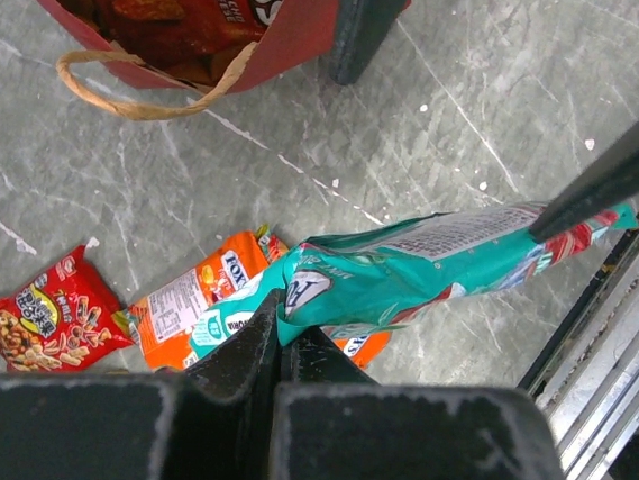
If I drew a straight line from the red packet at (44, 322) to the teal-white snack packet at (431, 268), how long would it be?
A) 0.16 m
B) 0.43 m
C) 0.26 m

B

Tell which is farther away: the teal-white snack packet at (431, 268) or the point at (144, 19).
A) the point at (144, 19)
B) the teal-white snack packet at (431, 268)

A

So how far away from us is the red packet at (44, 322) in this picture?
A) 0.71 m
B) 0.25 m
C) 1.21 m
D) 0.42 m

D

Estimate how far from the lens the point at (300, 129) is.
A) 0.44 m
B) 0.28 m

A

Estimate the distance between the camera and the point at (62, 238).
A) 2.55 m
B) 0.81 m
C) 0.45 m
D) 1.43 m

C

